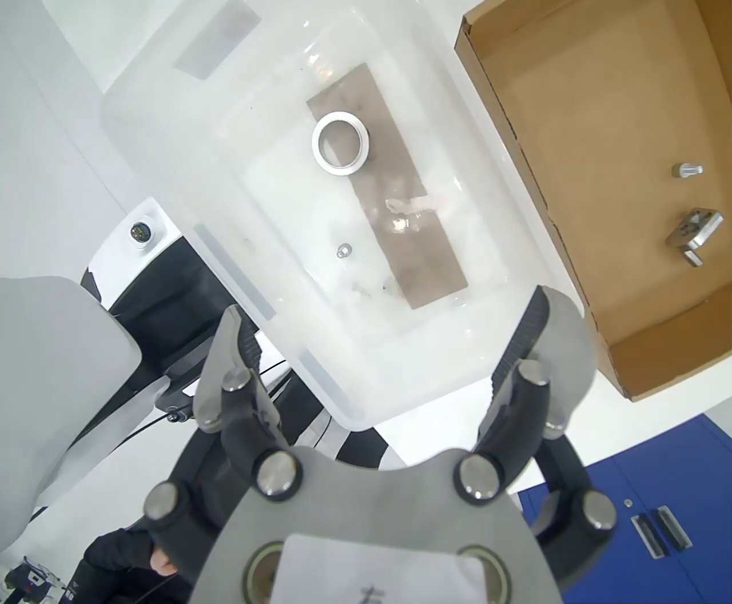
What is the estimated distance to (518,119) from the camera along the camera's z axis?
0.721 feet

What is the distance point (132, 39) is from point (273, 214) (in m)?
0.20

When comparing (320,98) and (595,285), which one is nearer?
(320,98)

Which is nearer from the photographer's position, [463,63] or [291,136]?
[463,63]

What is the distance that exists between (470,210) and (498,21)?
133mm

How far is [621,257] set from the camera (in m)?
0.25

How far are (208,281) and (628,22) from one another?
2.935 ft

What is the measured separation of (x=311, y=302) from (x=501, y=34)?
27.6 centimetres

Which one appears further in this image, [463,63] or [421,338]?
[421,338]

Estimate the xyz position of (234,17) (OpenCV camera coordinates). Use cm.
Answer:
(-9.2, -17.0, 16.1)

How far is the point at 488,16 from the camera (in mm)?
155

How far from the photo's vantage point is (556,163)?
0.23 m

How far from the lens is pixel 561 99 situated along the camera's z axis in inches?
8.40

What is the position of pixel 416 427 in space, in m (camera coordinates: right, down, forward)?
(0.050, 0.179, 0.339)

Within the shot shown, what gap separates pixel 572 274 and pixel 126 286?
3.211 feet

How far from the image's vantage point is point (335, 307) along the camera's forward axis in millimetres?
295

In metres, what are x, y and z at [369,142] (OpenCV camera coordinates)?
(-0.007, -0.127, 0.242)

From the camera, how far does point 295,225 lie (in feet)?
0.89

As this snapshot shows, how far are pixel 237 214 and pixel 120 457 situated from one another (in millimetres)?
2011

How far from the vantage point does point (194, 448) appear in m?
0.08

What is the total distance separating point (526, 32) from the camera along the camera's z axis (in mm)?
200
